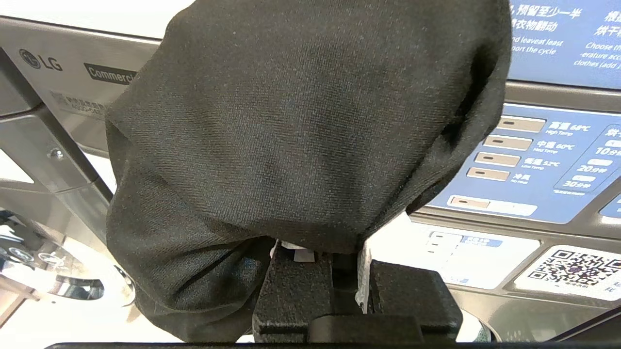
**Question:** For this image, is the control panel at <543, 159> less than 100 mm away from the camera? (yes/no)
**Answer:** No

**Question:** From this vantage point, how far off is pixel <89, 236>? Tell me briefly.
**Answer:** Pixel <89, 236> has a depth from the camera of 552 mm.

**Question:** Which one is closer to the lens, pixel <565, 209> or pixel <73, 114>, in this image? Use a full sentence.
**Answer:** When pixel <565, 209> and pixel <73, 114> are compared by distance to the camera, the closer is pixel <565, 209>.

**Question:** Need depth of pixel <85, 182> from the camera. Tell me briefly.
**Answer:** The distance from the camera to pixel <85, 182> is 461 mm.

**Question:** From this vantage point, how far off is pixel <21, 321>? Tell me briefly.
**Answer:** The camera sees pixel <21, 321> at a depth of 1136 mm.

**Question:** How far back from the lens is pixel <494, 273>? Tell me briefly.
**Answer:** The picture puts pixel <494, 273> at a depth of 327 mm.

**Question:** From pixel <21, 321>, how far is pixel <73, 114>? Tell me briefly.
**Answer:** The straight-line distance between pixel <21, 321> and pixel <73, 114> is 1324 mm.

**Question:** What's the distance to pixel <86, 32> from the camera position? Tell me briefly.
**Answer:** The camera is separated from pixel <86, 32> by 213 mm.

